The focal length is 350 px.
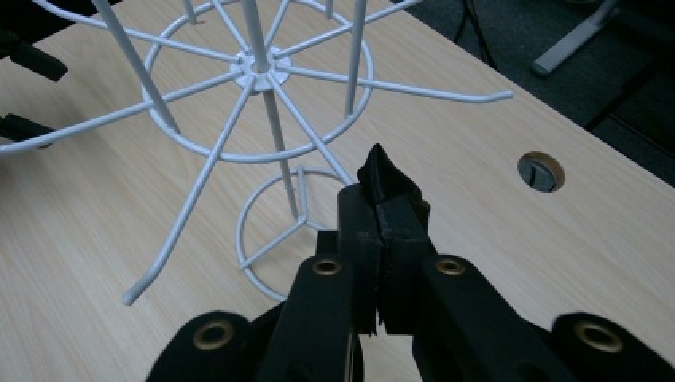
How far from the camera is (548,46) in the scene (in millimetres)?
1370

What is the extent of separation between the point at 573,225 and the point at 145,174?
1.442 feet

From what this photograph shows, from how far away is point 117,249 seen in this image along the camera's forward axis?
12.84 inches

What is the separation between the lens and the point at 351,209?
0.095m

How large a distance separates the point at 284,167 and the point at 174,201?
0.585 ft

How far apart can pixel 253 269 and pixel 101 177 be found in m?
0.195

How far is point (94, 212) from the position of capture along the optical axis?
34.2 cm

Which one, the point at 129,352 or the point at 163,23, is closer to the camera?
the point at 129,352

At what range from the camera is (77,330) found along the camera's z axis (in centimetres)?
29.5

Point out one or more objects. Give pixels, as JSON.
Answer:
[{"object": "white wire rack", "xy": [255, 102]}]

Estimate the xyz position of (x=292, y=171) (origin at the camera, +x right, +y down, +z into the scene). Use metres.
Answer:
(-0.047, -0.020, 0.362)

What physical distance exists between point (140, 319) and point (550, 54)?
151.7cm

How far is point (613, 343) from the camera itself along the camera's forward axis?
55 mm

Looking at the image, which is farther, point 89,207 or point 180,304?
point 89,207

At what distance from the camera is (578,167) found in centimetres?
37.0

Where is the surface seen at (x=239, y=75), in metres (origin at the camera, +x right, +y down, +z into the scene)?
(-0.042, -0.050, 0.150)

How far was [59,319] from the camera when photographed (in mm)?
298

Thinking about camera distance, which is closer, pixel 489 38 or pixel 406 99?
pixel 406 99
